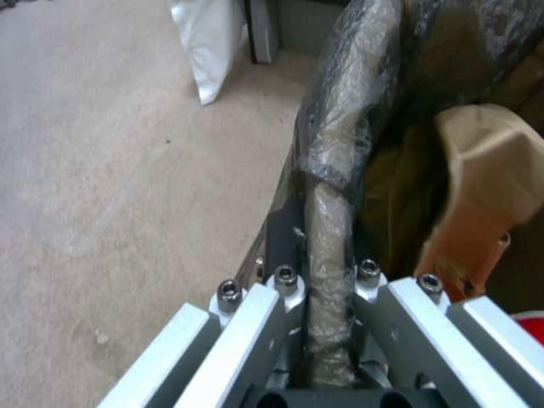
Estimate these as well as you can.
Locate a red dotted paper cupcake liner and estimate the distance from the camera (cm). I don't see the red dotted paper cupcake liner anywhere in the frame.
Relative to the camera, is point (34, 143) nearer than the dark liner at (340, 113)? no
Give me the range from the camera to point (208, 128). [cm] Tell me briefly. I'd say 77.4 centimetres.
